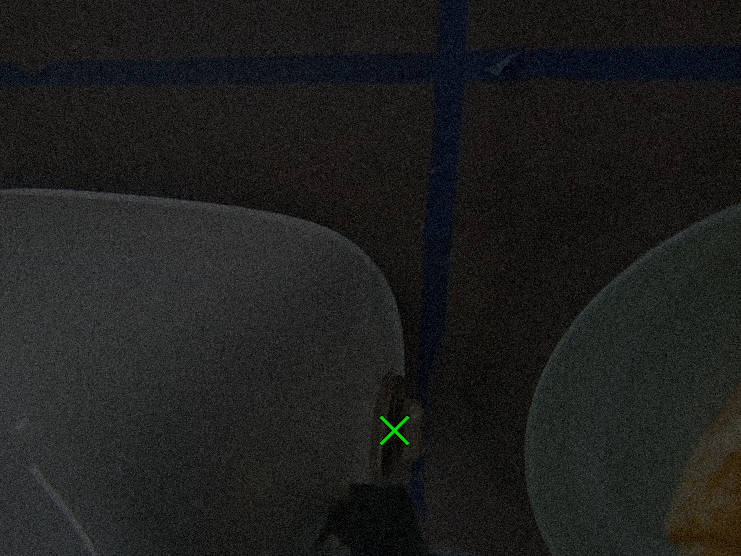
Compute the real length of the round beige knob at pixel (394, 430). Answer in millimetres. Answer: It's about 33 mm long.
